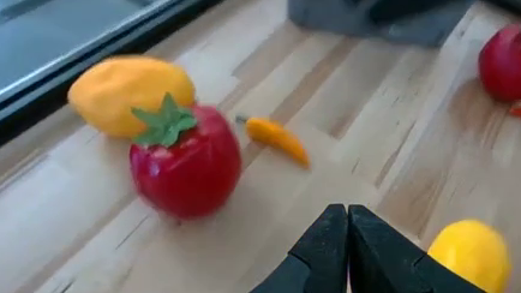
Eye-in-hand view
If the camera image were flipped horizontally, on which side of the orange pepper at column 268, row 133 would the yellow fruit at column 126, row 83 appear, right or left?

right

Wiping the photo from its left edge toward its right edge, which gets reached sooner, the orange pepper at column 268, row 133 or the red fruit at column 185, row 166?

the red fruit

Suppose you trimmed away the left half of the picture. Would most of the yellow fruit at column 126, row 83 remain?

no

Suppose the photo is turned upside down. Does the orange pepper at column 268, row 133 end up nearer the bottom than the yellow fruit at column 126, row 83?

no

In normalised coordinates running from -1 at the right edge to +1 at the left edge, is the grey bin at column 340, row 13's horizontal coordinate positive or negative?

negative

